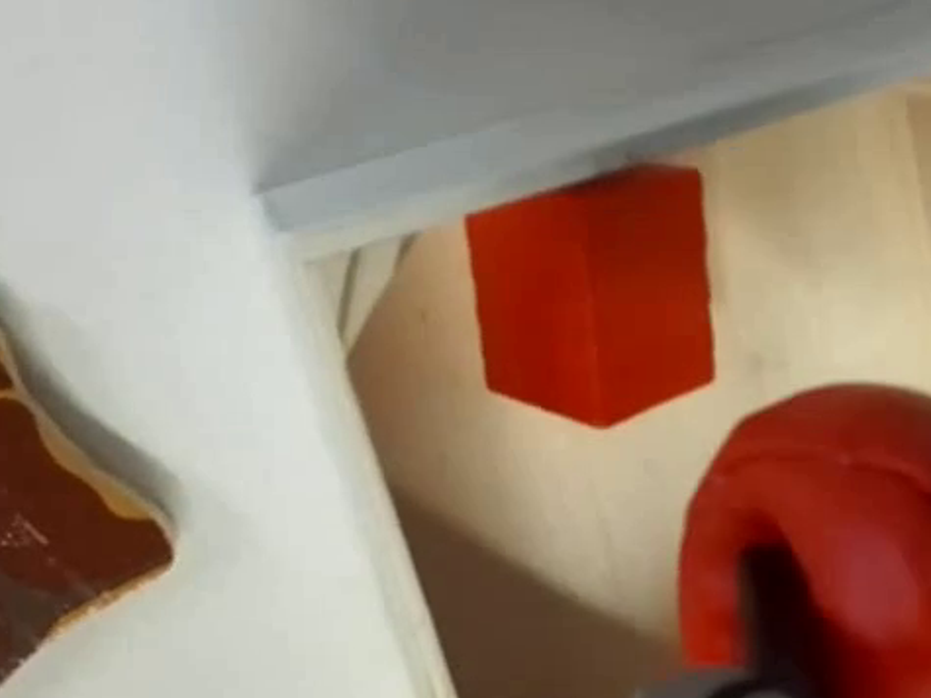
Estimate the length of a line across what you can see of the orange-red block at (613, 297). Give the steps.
Physical span ≈ 4.3 cm
Endpoints: (479, 313), (706, 286)
Span in the image = √((706 − 479)² + (313 − 286)²) = 229 px
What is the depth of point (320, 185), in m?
0.25
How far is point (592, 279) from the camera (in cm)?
24.2
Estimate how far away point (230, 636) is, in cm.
27.7
